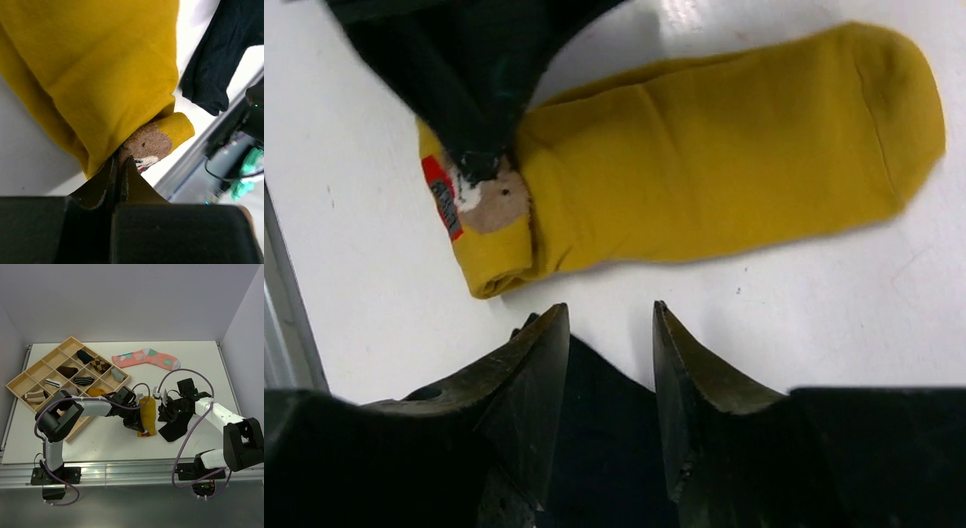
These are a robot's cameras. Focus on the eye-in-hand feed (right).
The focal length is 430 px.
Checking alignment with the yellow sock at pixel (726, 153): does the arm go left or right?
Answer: right
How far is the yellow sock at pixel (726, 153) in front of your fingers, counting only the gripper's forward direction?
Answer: 69 mm
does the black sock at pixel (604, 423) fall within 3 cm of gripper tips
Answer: nope
